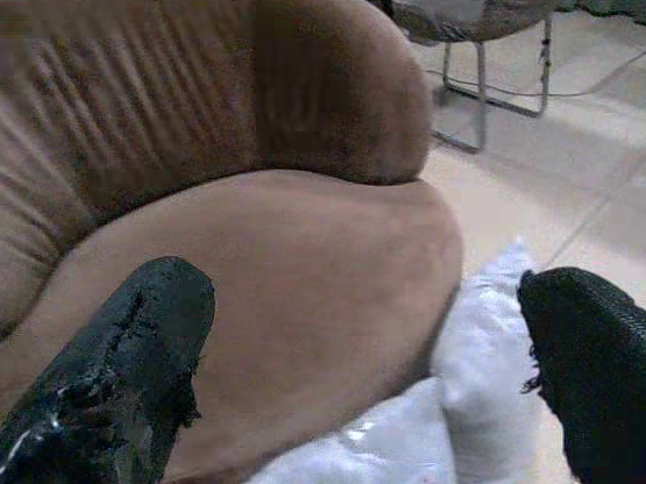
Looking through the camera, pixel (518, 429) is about 60.2 cm away.
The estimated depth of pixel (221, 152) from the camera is 86.2 cm.
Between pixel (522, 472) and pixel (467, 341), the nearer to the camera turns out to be pixel (467, 341).
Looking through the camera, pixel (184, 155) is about 83.5 cm away.
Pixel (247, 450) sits 49.6 cm from the camera.
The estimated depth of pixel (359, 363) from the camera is 55.1 cm.
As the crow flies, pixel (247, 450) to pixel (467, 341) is 27.5 cm.
